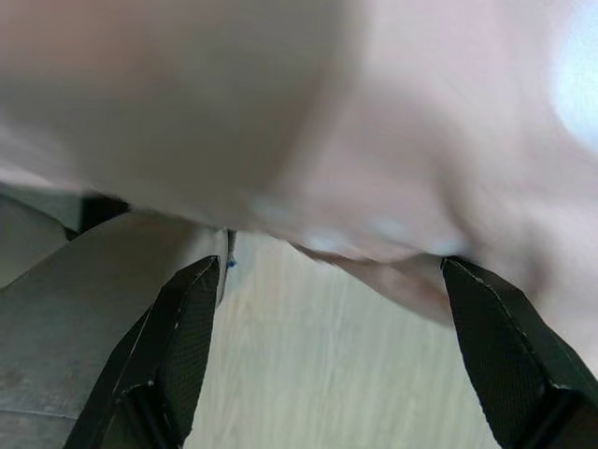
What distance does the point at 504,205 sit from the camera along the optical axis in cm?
8.7

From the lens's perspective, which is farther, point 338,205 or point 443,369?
point 443,369

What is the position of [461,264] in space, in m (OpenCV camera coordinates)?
(0.041, 0.011, 0.095)

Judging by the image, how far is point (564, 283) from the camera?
0.303 feet

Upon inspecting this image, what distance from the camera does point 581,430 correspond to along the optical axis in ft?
0.228

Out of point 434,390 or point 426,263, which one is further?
point 434,390

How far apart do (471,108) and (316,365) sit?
0.625 meters

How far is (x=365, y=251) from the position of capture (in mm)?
111

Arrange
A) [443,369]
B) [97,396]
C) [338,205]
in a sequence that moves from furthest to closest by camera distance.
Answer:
[443,369]
[338,205]
[97,396]

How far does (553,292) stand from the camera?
0.094 meters

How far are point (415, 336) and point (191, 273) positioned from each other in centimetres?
61.1

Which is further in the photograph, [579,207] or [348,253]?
[348,253]

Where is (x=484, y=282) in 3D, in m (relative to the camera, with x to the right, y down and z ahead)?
(0.042, 0.014, 0.085)

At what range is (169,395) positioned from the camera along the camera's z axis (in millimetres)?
71

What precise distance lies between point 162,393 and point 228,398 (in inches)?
24.96

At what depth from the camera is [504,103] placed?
2.83 inches

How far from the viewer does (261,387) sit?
63.8 centimetres

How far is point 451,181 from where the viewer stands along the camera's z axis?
85 millimetres

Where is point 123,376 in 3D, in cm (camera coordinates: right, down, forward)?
(-3.2, 2.8, 6.8)

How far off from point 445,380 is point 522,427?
0.655 m

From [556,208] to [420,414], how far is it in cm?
68.9

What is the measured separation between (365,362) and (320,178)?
620 mm

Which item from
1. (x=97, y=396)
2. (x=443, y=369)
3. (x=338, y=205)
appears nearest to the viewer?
(x=97, y=396)
